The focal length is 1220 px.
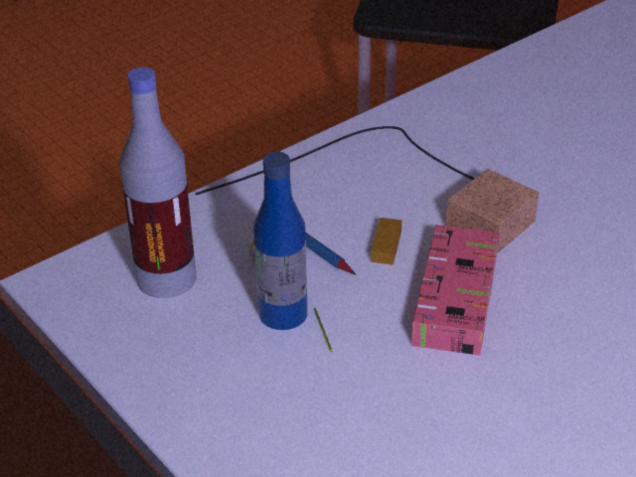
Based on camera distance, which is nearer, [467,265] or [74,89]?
[467,265]

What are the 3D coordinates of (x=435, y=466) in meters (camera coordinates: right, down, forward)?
(0.126, 0.244, 1.298)

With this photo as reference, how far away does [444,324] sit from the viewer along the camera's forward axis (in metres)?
1.413

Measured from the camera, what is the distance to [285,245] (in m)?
1.384

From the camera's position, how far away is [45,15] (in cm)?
367.1

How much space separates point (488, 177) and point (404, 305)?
23.5cm

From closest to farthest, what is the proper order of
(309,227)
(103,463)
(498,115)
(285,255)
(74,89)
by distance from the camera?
(103,463) → (285,255) → (309,227) → (498,115) → (74,89)

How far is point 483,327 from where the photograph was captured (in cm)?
140.9

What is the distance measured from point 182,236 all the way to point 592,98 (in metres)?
0.728

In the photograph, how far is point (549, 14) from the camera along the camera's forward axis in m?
2.691

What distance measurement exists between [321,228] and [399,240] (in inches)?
4.21

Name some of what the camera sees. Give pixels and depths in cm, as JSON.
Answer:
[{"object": "block", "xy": [386, 240], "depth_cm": 156.5}, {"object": "marker", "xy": [327, 253], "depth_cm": 155.4}]

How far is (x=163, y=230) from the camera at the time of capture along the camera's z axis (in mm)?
1447

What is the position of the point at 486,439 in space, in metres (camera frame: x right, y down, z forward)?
(0.184, 0.220, 1.326)

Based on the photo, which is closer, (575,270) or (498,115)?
(575,270)

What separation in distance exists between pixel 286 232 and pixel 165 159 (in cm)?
16.4

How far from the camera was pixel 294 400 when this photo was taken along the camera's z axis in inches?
54.15

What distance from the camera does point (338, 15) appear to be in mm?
3643
